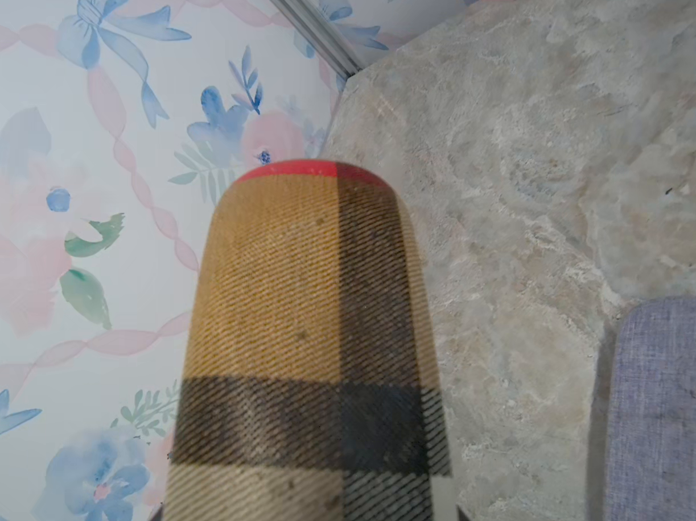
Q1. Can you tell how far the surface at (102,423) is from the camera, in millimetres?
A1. 488 millimetres

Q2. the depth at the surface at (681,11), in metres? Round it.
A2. 0.38 metres

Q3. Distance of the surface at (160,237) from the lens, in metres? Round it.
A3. 0.57 metres

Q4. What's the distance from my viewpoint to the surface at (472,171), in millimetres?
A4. 463 millimetres

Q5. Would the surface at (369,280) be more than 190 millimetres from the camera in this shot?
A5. No

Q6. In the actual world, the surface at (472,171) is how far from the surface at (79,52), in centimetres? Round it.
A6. 54 centimetres

